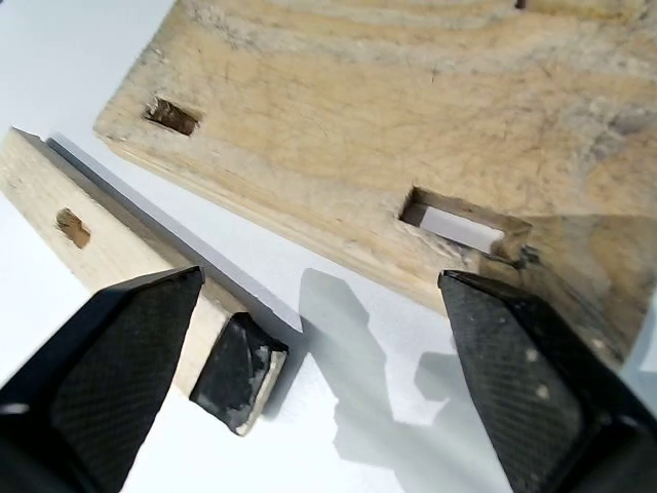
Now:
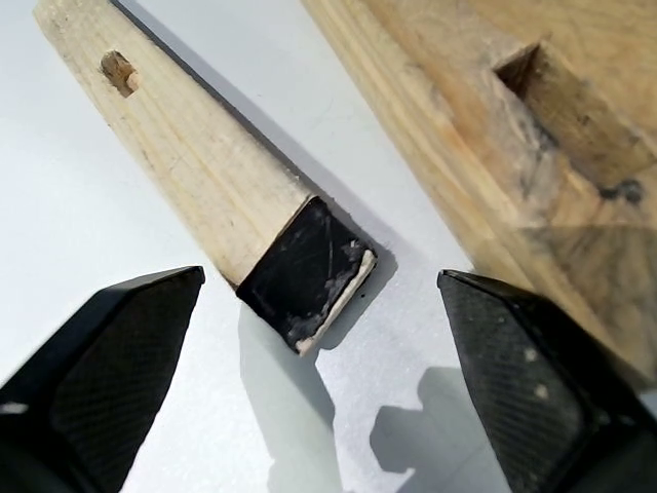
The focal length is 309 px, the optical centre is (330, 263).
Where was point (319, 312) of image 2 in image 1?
[248, 403]
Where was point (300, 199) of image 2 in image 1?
[222, 319]
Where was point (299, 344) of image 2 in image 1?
[238, 429]
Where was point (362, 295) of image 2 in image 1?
[284, 378]
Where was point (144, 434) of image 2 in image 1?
on the gripper
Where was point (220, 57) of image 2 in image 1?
[160, 199]
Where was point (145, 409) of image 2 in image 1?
on the gripper
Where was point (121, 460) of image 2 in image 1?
on the gripper
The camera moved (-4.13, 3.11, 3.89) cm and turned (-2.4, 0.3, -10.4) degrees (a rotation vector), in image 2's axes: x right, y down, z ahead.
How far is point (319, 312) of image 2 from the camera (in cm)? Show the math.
Match in image 1: (248, 403)
Lens distortion: small
With the camera's turn undone = (248, 403) rotated by (2.4, -0.3, 10.4) degrees = (225, 371)
Shift in x = 225 − 319 = -94 px
Pixels from centre = 225 − 330 = -105 px
Depth = (focal length × move right − pixels from centre × move ahead) / shift = (309 × (-4.13) − (-105) × 3.89) / (-94) = (-1276.17 − (-408.45)) / (-94) = -867.72 / (-94) = 9.2 cm
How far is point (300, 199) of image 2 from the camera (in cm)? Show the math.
Match in image 1: (222, 319)
Lens distortion: small
With the camera's turn undone = (222, 319) rotated by (2.4, -0.3, 10.4) degrees = (214, 285)
Shift in x = 214 − 300 = -86 px
Pixels from centre = 214 − 330 = -116 px
Depth = (focal length × move right − pixels from centre × move ahead) / shift = (309 × (-4.13) − (-116) × 3.89) / (-86) = (-1276.17 − (-451.24)) / (-86) = -824.93 / (-86) = 9.6 cm
